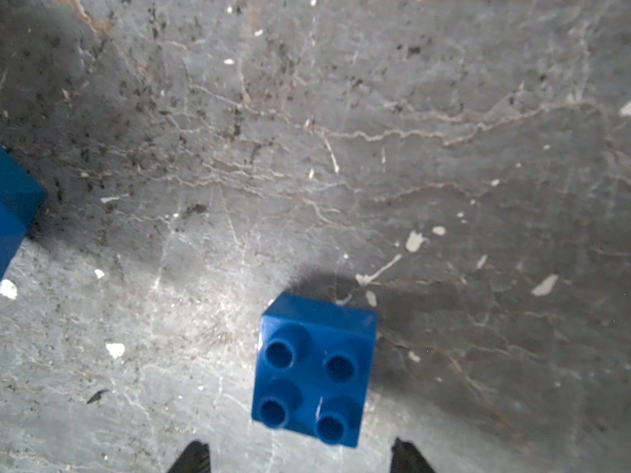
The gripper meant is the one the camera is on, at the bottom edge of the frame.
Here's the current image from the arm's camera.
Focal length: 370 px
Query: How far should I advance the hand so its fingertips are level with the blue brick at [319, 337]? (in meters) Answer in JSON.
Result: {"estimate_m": 0.016}
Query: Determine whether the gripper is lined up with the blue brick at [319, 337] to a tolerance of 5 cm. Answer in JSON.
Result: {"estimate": true}
